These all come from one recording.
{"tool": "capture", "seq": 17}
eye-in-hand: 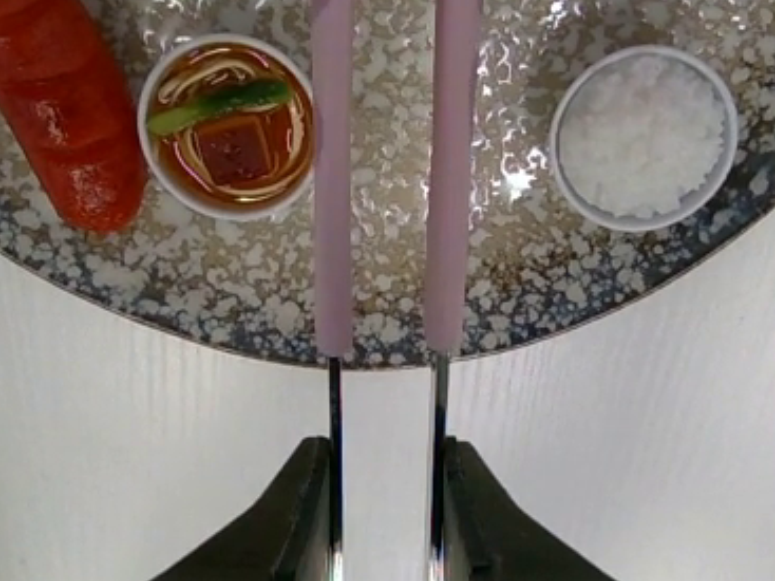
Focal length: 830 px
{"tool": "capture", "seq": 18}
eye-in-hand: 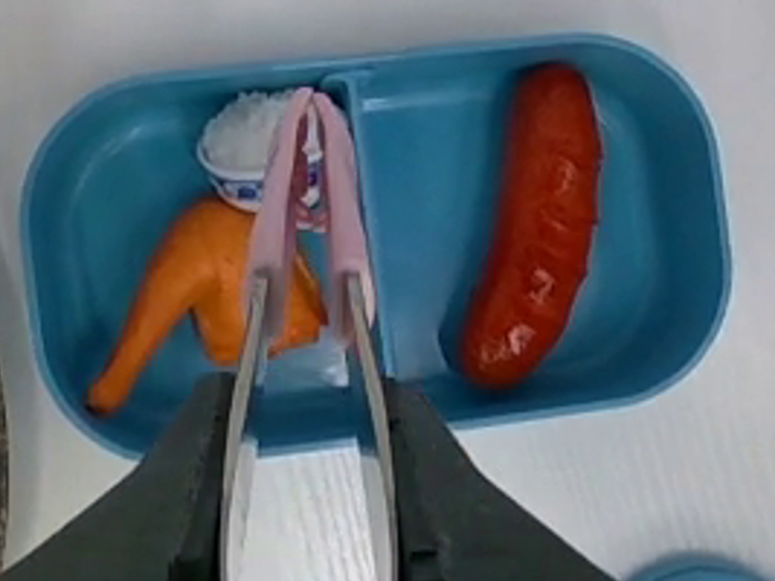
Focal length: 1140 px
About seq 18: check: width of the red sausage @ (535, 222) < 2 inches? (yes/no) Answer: yes
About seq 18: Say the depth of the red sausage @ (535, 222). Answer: ~12.6 inches
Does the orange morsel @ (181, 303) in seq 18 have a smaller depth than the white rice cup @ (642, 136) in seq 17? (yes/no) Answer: no
